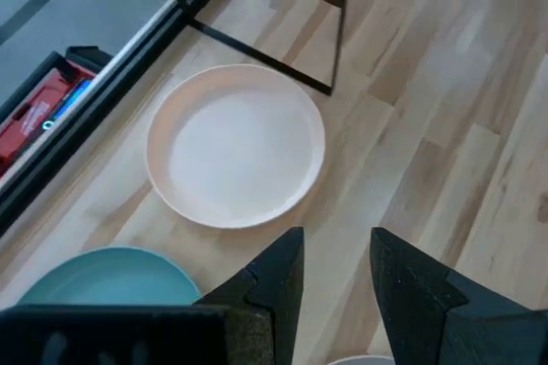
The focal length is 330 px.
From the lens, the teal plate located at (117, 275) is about 313 millimetres away.
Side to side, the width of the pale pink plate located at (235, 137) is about 185 millimetres.
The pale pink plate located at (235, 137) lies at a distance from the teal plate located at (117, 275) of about 181 millimetres.
